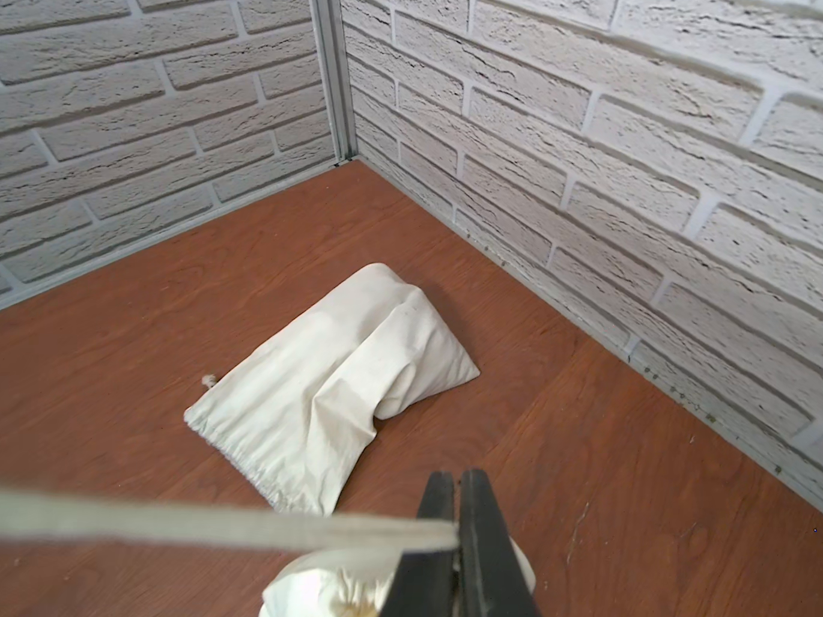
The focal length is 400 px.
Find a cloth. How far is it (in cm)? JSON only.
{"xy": [370, 351], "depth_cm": 38.3}
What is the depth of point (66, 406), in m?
0.417
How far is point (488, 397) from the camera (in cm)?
44.7
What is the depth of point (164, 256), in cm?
56.6
